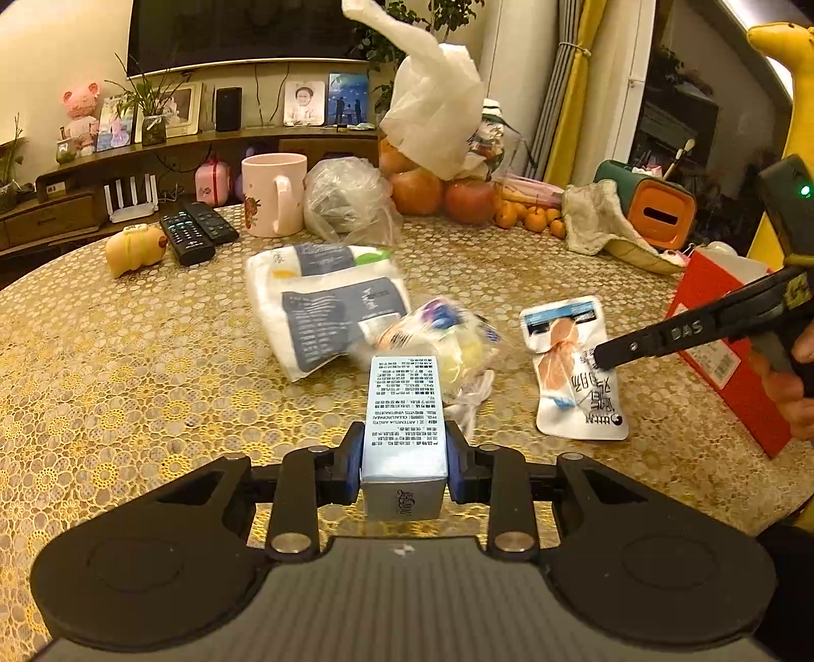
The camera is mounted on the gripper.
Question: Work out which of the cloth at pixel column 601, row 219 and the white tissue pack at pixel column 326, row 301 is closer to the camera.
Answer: The white tissue pack.

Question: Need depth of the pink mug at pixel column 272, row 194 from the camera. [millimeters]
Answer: 402mm.

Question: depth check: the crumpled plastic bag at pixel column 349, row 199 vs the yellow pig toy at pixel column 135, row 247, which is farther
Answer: The crumpled plastic bag.

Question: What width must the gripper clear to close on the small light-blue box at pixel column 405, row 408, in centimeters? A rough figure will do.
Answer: 3cm.

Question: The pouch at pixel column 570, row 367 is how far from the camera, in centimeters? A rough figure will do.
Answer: 24cm.

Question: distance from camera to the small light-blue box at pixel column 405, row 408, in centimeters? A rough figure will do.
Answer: 14cm.

